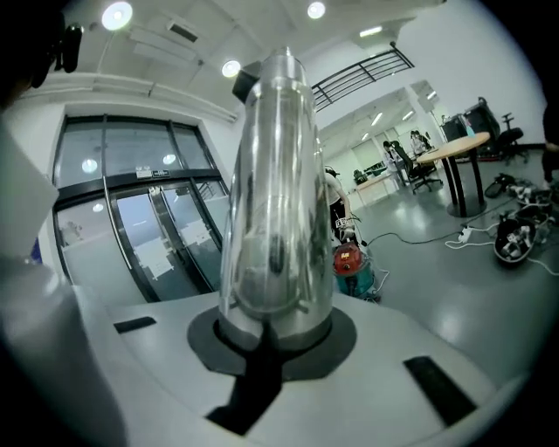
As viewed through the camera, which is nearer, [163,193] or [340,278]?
[340,278]

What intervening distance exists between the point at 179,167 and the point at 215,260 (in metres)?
2.276

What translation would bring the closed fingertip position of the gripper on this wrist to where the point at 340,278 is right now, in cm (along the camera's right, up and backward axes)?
(52.6, -43.0, -85.2)

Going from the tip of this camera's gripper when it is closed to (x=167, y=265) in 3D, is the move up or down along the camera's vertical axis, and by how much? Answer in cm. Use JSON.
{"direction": "down", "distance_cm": 70.2}

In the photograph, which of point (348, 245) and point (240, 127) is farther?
point (240, 127)

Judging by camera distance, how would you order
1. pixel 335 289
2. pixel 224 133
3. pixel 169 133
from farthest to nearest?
pixel 224 133 → pixel 169 133 → pixel 335 289

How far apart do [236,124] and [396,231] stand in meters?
5.636

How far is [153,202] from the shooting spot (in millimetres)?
1830

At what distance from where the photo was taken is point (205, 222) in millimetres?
2605

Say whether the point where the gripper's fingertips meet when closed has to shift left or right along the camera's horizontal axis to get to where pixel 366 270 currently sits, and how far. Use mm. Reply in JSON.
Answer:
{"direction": "right", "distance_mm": 717}

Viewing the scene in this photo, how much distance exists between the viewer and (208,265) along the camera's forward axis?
7.458 feet

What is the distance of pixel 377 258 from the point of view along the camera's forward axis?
49.63 inches

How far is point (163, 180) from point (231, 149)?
7.935 ft

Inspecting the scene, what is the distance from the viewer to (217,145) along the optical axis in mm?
3352

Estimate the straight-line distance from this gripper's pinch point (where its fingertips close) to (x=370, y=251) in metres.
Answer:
1.845

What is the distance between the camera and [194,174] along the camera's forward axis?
2.689 m

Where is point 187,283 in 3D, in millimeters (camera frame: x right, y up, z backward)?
(-1484, -1084, -1837)

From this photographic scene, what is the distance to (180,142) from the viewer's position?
9.248 feet

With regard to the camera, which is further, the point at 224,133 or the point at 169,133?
the point at 224,133

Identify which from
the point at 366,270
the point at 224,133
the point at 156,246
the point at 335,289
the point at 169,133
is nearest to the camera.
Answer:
the point at 366,270

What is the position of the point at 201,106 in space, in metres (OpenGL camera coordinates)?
(-2.279, 3.408, -2.979)

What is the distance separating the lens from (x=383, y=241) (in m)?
1.470

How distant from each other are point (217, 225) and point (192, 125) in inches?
131.24

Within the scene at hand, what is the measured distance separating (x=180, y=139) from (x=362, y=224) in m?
4.909

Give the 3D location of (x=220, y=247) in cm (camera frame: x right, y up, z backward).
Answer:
(-118.2, -61.5, -265.6)

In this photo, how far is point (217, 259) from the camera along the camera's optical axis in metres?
2.486

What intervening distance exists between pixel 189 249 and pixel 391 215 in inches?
144.77
